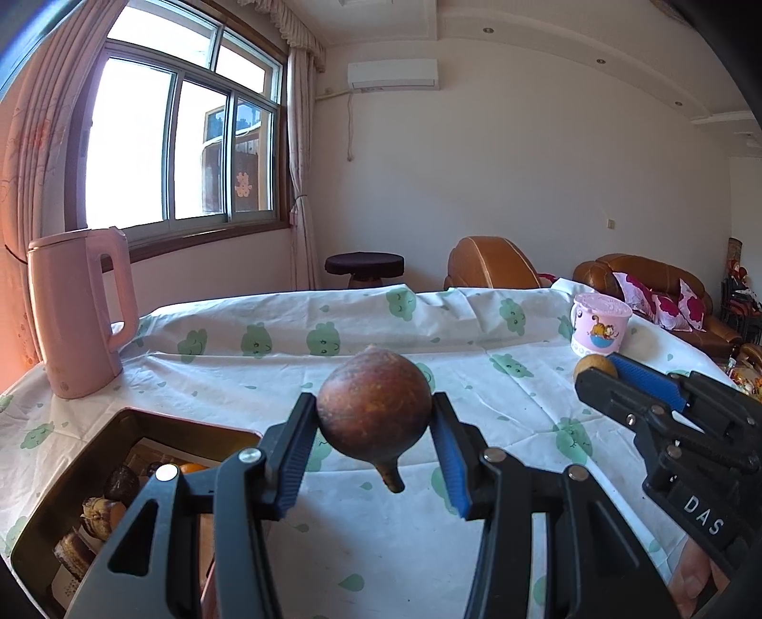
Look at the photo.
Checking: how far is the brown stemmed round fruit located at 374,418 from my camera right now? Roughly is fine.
9 centimetres
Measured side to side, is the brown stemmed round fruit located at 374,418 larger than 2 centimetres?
yep
